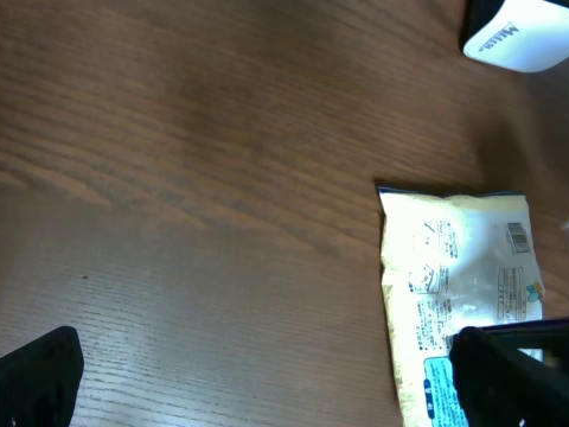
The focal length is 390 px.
From the camera's view, which side of the gripper is the packet located at (462,280) not on, right or left? Left.
With sorted(objs, key=lambda o: -o.x), would the white barcode scanner appear after or before a detection at the image's centre column? Before.
Would the left arm have the shorter reach to the packet located at (462,280), if arms stood at the photo's left and right edges? No.
